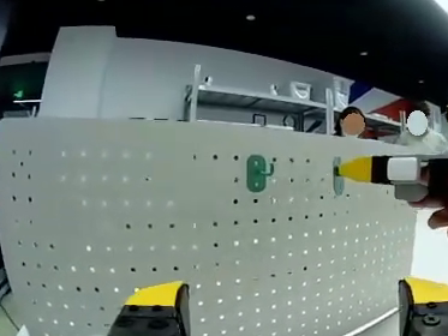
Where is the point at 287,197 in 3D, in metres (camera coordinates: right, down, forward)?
(0.082, 0.039, 0.322)

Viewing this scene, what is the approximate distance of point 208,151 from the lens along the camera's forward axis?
29.3cm

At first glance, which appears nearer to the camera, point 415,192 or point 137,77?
point 415,192

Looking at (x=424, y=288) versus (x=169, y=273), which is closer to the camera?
(x=424, y=288)

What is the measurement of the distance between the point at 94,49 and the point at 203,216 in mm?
2802

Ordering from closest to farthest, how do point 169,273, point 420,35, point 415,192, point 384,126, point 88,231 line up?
point 415,192 → point 88,231 → point 169,273 → point 420,35 → point 384,126

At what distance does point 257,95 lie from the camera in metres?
2.50

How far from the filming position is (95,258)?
0.837ft

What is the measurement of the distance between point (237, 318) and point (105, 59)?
279.2 centimetres

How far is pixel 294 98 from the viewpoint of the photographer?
262.3 cm

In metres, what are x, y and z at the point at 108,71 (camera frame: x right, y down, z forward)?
(-1.373, -1.048, 2.538)

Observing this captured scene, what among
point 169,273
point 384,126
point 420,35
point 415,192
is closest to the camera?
point 415,192

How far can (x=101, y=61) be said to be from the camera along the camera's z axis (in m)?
2.34

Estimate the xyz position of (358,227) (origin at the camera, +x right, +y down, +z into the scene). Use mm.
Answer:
(212, 99, 360)

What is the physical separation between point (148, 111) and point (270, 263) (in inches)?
104.01

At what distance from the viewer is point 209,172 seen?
0.965ft

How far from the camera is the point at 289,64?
3.18m

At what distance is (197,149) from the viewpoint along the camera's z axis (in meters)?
0.29

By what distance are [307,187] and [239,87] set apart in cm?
284.3

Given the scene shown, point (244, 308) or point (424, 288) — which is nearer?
point (424, 288)

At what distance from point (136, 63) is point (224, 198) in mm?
2832

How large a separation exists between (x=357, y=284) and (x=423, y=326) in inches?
14.99

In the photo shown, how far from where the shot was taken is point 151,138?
0.28m
